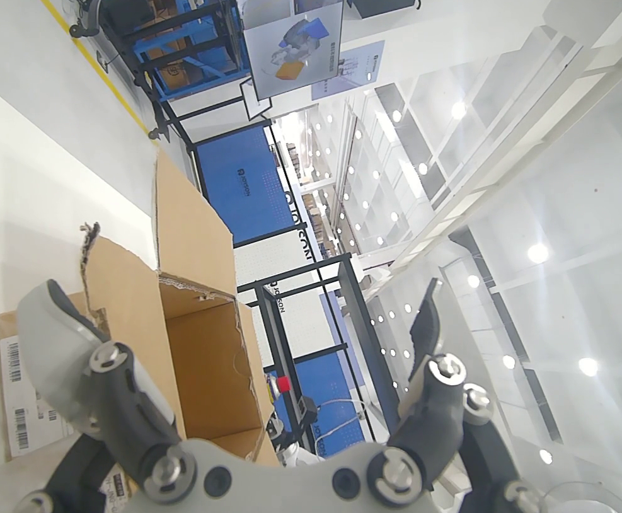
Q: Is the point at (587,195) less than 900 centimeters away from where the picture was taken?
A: Yes
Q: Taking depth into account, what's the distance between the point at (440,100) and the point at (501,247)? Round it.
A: Approx. 238 centimeters
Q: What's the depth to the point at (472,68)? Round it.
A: Approx. 425 centimeters
